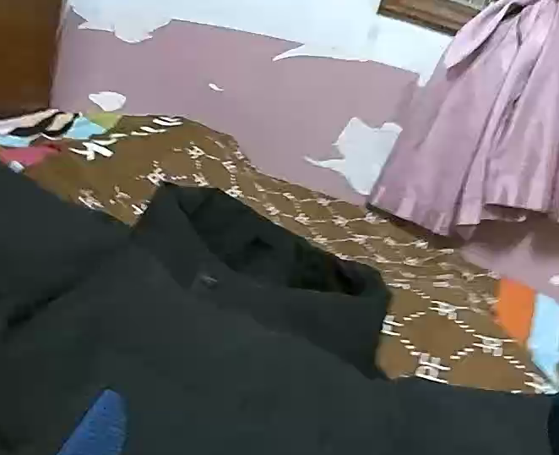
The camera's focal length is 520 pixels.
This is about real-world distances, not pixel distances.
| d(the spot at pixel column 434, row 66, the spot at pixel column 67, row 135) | 30.2 inches. |
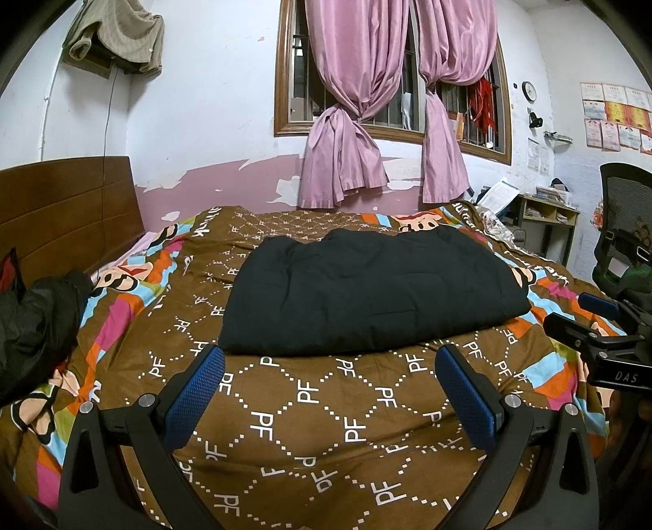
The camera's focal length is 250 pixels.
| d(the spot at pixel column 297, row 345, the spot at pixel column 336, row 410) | 3.8 inches. |
